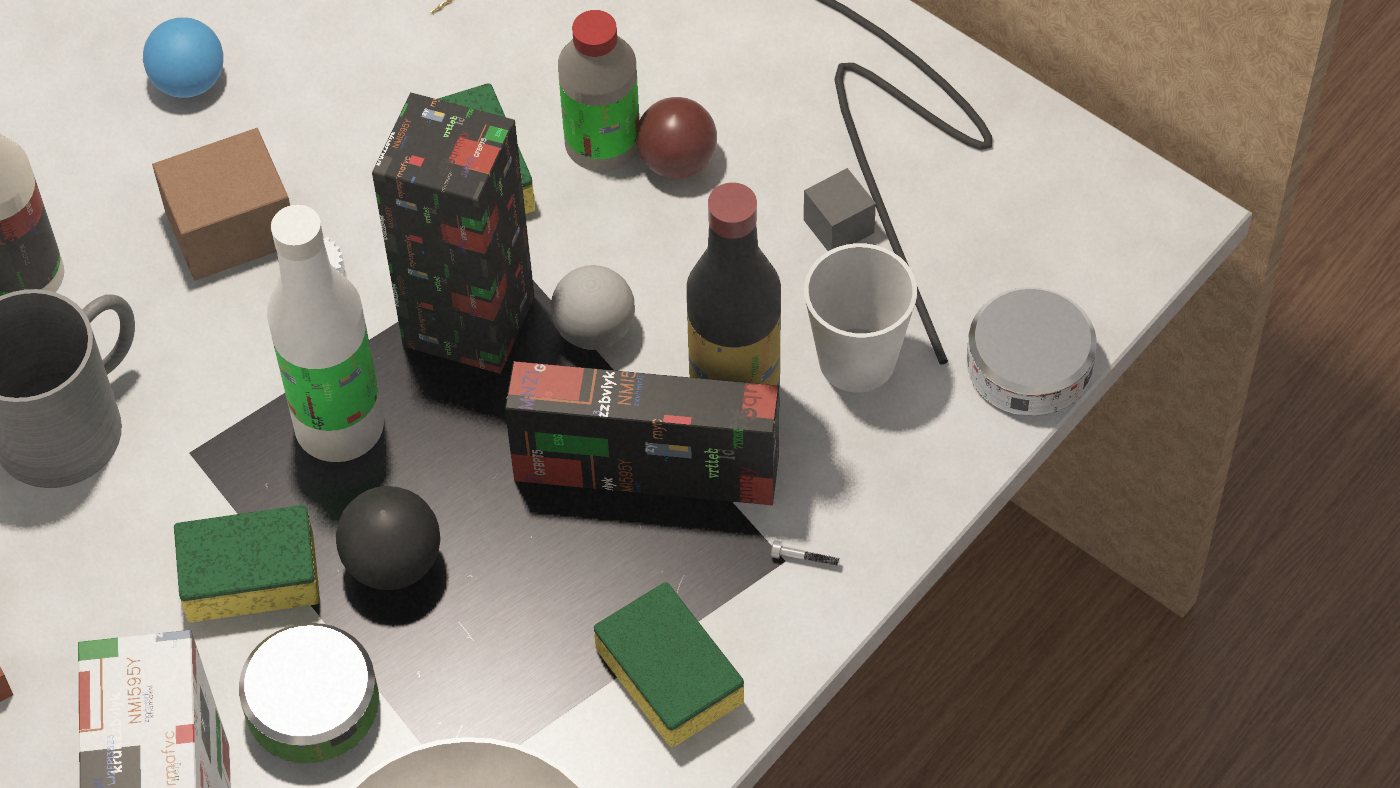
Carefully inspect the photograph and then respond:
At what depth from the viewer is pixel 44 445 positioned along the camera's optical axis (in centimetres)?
204.2

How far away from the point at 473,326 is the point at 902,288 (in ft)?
0.933

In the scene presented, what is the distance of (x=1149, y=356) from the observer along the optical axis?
2.461 m

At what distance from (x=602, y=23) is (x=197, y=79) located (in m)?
0.306

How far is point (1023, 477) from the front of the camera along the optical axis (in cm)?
209.8

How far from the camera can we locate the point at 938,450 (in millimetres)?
2091

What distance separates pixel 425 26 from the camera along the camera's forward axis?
7.505 feet

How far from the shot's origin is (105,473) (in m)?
2.093

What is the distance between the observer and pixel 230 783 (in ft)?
6.462

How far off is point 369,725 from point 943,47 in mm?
662

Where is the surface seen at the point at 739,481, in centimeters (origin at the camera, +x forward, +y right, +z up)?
(204.8, 2.6, -5.7)

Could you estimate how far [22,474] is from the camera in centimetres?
207.9

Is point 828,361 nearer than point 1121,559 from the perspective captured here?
Yes

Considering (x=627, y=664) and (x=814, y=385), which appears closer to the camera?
(x=627, y=664)

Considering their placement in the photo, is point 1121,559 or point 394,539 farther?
point 1121,559

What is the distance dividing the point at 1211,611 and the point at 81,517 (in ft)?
3.525

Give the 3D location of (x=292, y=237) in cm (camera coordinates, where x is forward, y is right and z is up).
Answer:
(190.9, -24.6, 9.5)

